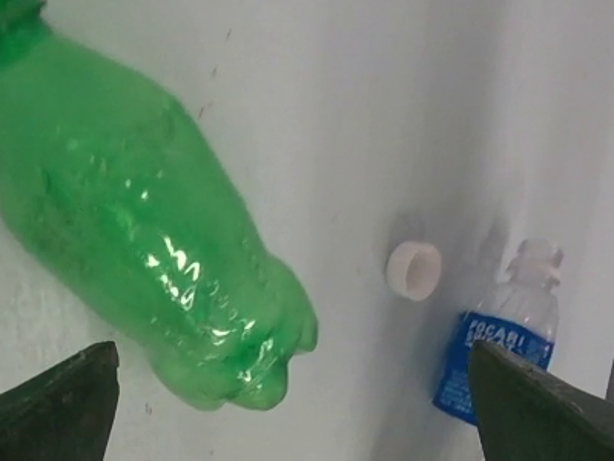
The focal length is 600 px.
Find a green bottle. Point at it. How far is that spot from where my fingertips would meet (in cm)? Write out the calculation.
Where the fingertips would meet: pixel (290, 354), depth ~ 14.9 cm
Green bottle: pixel (125, 217), depth ~ 16.5 cm
Ahead = object depth - fingertip depth = 16.5 - 14.9 = 1.6 cm
Right of the fingertips ~ -4.6 cm
Down from the fingertips ~ -3.6 cm
Straight-line distance = sqrt(ahead**2 + right**2 + down**2) = sqrt(1.6**2 + (-4.6)**2 + (-3.6)**2) = 6.1 cm
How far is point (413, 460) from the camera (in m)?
0.392
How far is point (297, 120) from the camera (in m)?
0.262
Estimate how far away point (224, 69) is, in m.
0.232
